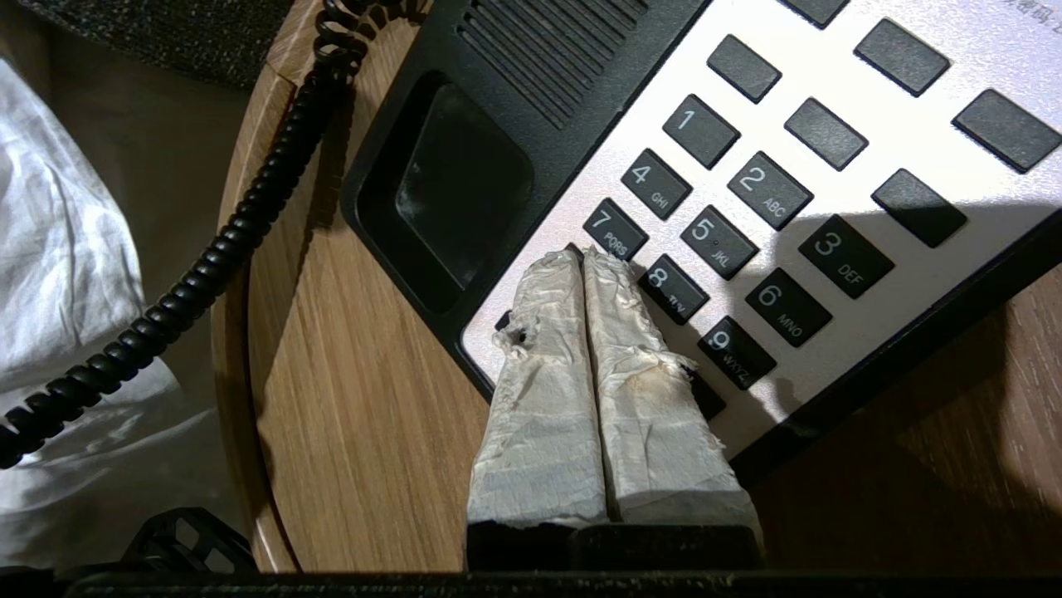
[request] From end to end, how long is the keypad @ 768,189, in centimetres?
[reply] 1.5 cm.
